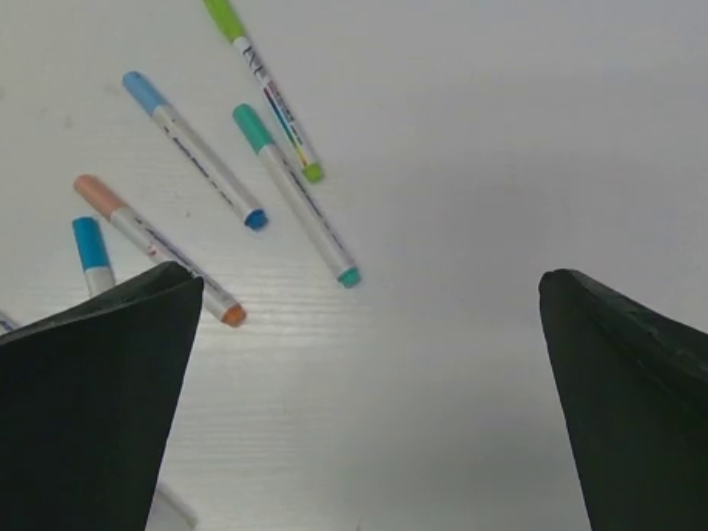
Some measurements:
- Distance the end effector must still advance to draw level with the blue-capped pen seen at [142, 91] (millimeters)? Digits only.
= 197
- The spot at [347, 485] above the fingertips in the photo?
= no
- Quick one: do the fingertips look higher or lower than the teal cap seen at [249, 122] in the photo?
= lower
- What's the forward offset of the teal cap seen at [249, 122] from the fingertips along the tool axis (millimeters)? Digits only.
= 181
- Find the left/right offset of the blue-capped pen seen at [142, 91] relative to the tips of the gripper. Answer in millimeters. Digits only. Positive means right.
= -136
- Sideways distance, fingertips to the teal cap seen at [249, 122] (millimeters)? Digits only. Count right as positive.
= -73
